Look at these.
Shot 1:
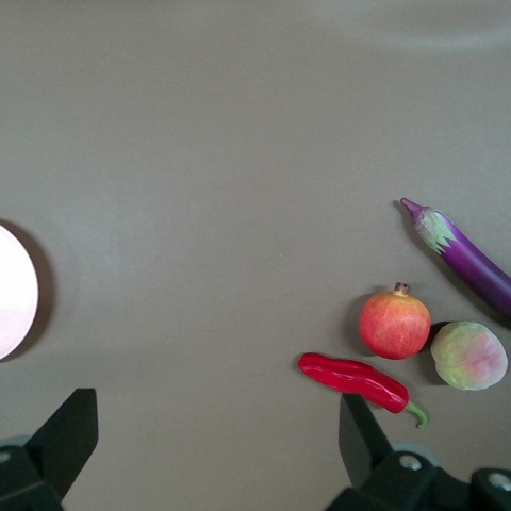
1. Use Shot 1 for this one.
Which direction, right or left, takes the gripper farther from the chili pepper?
Left
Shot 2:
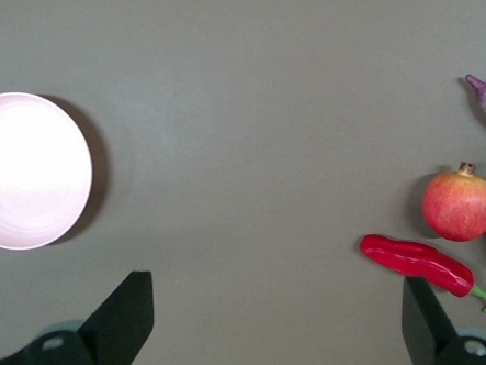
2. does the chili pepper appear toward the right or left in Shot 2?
Right
